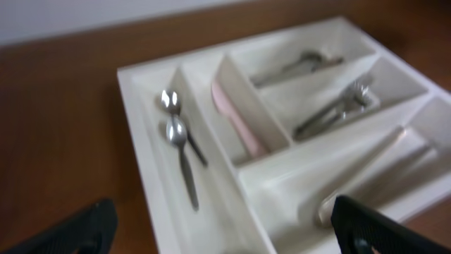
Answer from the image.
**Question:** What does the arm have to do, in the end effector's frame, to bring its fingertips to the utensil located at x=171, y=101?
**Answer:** 8.5 cm to the left, then 4.9 cm down, then 26.7 cm forward

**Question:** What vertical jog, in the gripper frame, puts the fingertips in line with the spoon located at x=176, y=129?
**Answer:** 7.1 cm down

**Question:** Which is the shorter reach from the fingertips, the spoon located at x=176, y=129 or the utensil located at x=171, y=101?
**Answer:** The spoon

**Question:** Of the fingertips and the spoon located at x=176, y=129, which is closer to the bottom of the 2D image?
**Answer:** The fingertips

